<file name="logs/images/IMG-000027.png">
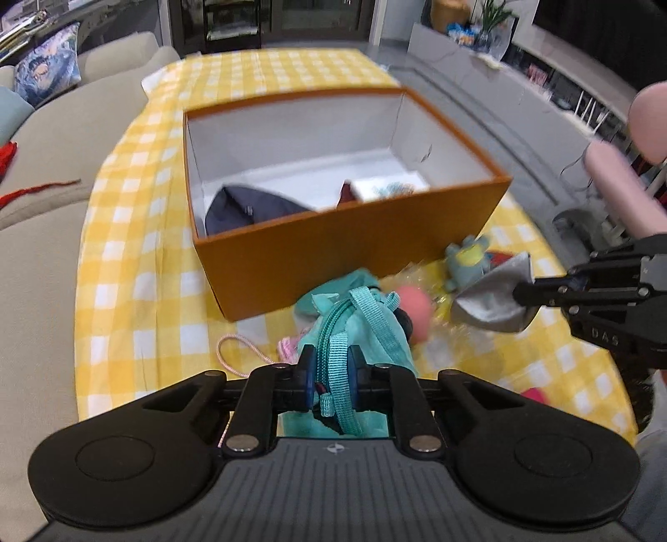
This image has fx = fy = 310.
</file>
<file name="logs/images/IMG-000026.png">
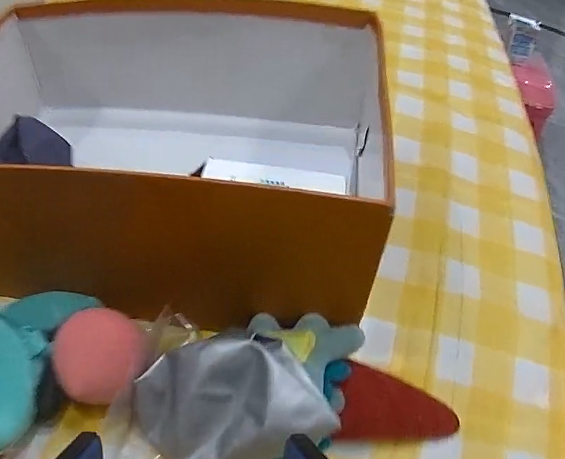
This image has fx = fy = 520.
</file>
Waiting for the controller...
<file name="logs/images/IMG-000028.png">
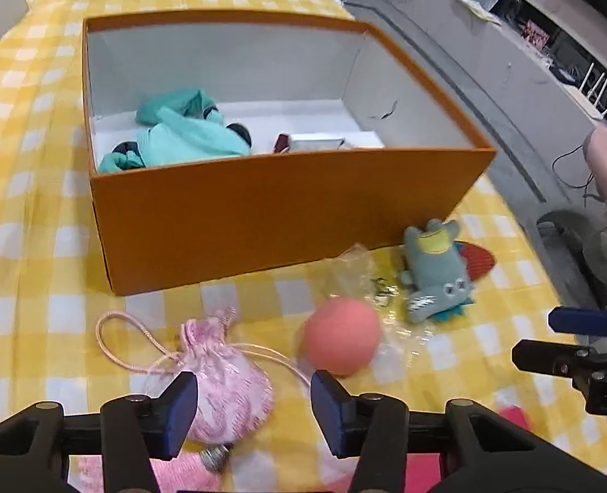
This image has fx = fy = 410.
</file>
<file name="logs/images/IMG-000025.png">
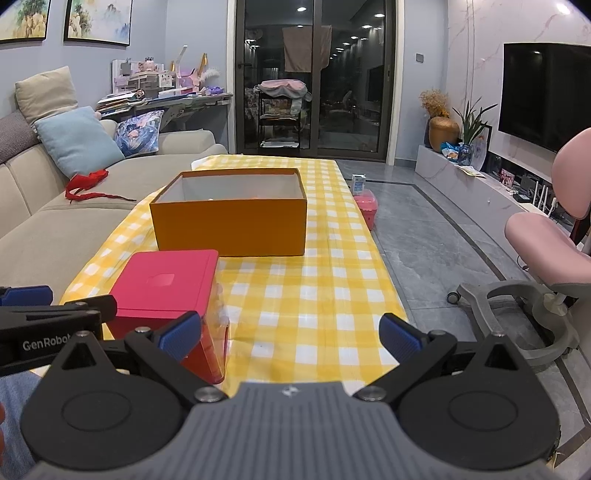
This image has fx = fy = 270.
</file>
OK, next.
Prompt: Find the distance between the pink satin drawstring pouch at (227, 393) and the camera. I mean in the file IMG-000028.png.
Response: approximately 22.1 centimetres

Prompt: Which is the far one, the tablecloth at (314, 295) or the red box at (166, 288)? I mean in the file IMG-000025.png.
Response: the tablecloth

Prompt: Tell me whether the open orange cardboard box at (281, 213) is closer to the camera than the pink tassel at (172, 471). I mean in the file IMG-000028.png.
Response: no

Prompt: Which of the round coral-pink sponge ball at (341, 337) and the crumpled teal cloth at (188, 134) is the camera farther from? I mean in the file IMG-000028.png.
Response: the crumpled teal cloth

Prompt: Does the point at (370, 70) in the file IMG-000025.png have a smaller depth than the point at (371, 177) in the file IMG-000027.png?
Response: no

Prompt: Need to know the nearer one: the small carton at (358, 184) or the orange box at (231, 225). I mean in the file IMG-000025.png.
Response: the orange box

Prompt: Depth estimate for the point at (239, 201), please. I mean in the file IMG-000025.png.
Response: approximately 47.1 centimetres

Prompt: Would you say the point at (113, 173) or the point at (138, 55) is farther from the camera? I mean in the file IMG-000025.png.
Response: the point at (138, 55)

